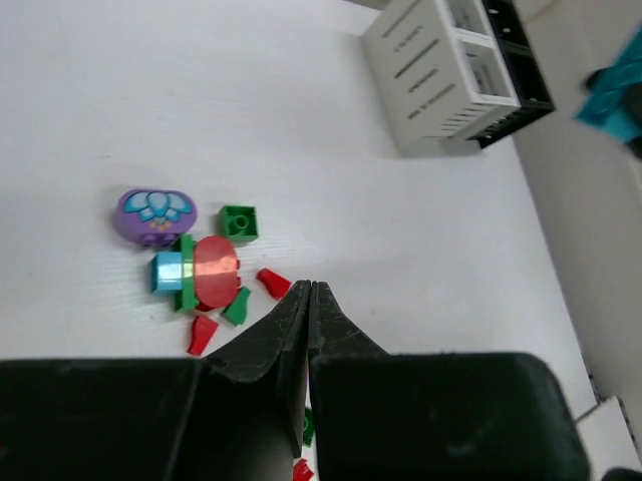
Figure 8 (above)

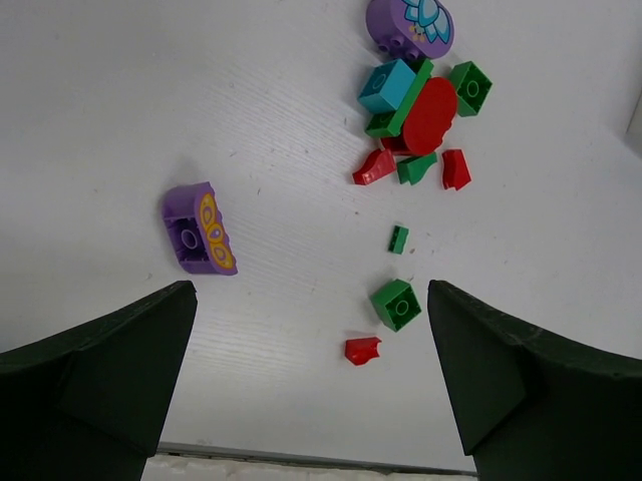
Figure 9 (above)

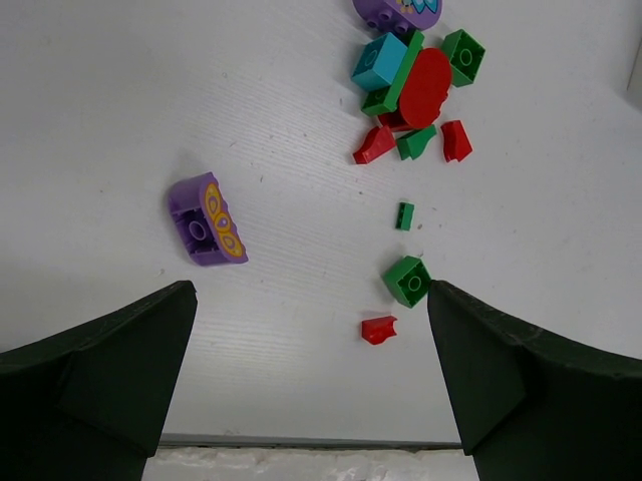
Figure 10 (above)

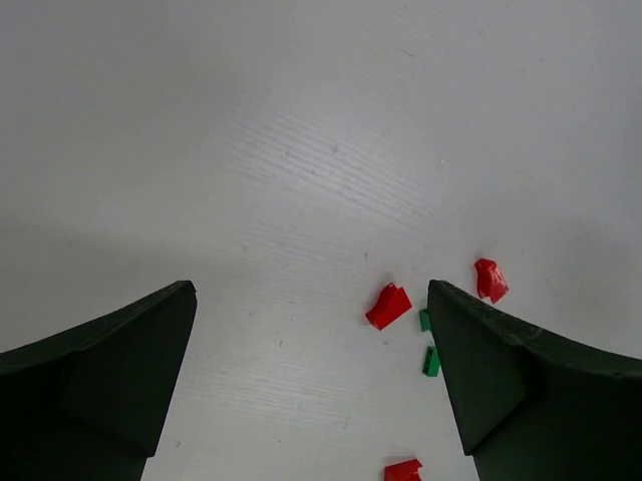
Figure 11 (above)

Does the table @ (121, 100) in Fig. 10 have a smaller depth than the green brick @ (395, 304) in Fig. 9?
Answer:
yep
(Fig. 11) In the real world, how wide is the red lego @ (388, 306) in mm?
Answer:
around 22 mm
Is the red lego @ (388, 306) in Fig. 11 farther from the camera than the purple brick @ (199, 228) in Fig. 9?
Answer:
yep
